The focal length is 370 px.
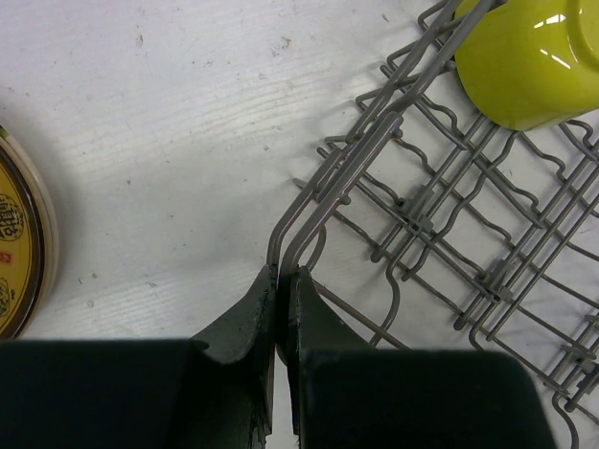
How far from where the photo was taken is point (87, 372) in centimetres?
3.2

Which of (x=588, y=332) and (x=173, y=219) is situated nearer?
(x=173, y=219)

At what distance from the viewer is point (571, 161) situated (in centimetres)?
25.4

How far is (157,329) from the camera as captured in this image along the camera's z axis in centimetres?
21.7

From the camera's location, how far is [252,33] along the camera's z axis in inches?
7.83

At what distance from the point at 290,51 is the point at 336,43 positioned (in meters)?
0.027

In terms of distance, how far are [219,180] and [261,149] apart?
2.9 cm

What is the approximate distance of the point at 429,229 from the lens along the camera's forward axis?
238 mm

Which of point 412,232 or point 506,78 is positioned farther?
point 412,232

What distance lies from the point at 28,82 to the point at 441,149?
22.8 cm

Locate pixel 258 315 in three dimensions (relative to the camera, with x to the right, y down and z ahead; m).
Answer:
(-0.011, 0.024, 0.099)

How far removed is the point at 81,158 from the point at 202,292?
96mm

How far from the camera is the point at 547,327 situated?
10.91 inches

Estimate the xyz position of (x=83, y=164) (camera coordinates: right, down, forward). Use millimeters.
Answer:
(-111, -31, 193)

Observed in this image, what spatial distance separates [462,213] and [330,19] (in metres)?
0.145

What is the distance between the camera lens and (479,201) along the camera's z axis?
246 mm

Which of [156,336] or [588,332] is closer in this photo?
[156,336]

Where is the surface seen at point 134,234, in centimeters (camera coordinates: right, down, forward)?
(-9.0, 0.5, 20.5)

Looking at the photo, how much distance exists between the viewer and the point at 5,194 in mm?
171

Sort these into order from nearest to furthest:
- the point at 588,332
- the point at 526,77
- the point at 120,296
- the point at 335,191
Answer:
the point at 335,191 < the point at 526,77 < the point at 120,296 < the point at 588,332

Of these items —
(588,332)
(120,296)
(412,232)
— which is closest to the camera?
(120,296)

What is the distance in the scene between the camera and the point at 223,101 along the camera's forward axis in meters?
0.202

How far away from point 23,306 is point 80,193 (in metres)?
0.061
